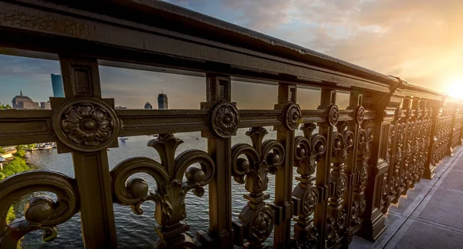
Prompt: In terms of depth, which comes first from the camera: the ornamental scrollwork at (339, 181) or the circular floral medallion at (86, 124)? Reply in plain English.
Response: The circular floral medallion is in front.

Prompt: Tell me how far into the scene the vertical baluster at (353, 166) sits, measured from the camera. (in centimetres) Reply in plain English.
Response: 131.9cm, roughly.

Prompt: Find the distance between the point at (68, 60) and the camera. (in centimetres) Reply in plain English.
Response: That's 51.9cm.

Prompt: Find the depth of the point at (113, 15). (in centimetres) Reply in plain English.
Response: 51.6cm or so.

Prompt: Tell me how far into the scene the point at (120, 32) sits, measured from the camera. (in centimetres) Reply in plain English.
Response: Around 53.1cm.

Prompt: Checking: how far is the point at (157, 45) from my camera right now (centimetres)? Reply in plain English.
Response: 57.0cm, roughly.

